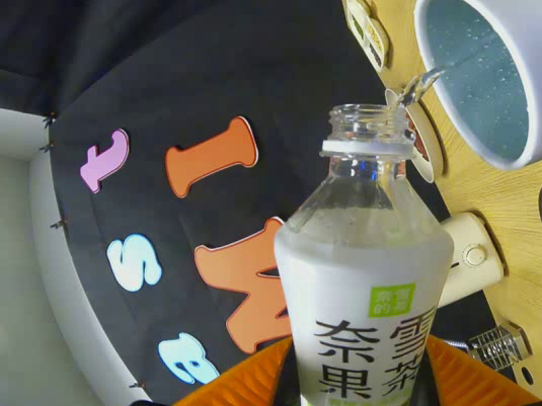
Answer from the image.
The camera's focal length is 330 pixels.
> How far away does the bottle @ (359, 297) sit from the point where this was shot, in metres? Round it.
0.09
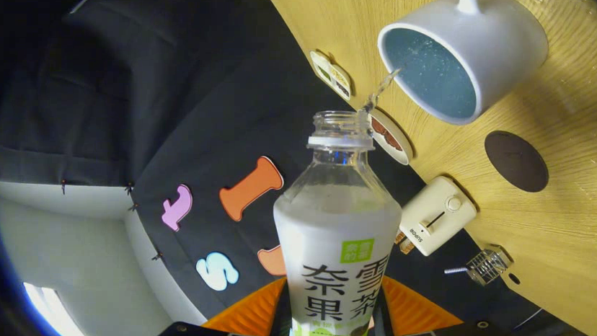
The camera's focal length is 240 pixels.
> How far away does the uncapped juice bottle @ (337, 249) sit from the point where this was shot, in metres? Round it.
0.09
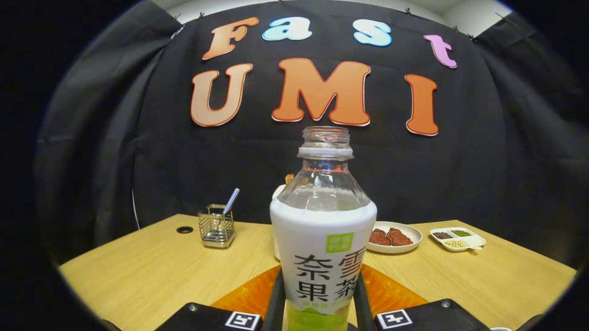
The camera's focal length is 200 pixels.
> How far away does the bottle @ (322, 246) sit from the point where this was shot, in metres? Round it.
0.09
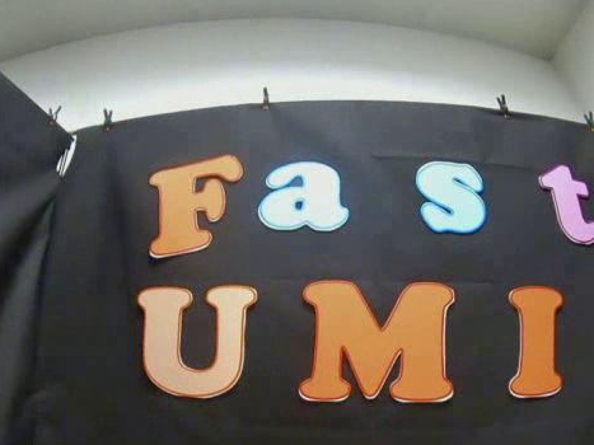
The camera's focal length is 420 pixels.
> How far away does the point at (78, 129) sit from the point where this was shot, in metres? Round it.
1.39
